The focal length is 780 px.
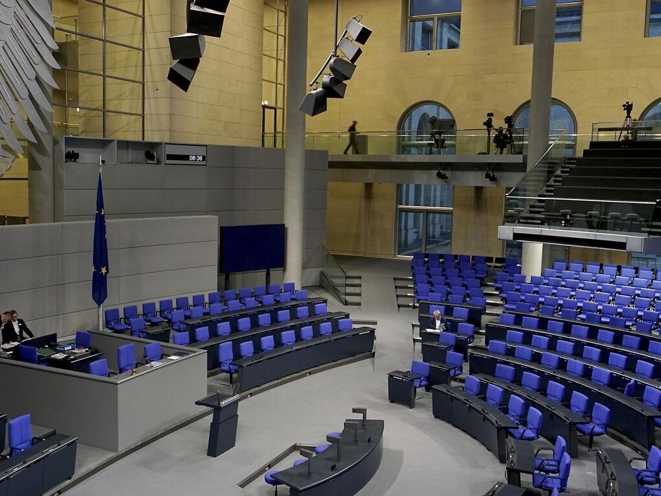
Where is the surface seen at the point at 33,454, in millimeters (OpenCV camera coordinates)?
(-3447, 2397, 8933)

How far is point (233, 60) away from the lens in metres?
23.8

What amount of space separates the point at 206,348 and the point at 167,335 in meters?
1.41

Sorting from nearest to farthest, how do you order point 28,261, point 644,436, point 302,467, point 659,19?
point 302,467
point 644,436
point 28,261
point 659,19

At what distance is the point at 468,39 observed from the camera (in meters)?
29.5

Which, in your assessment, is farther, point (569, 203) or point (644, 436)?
point (569, 203)

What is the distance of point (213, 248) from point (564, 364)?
994 centimetres

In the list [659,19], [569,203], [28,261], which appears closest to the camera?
[28,261]

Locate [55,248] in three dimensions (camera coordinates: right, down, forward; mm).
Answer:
(-5827, 22, 16326)

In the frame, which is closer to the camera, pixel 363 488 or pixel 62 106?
pixel 363 488

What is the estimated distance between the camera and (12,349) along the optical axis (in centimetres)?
1241

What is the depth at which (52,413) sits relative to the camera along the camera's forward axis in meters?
11.1

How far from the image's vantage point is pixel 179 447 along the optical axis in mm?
11020

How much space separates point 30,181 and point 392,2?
18035 millimetres

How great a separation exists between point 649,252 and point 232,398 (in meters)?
11.8

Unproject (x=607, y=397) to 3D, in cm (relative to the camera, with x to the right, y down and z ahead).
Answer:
(410, 222, 1186)

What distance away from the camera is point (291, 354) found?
47.8 feet

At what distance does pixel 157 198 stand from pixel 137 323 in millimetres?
4898

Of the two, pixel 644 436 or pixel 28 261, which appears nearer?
pixel 644 436

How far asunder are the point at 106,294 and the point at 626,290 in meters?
12.8

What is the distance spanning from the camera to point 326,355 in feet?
51.0

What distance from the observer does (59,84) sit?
19.3m

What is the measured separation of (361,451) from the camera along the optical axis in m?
9.85
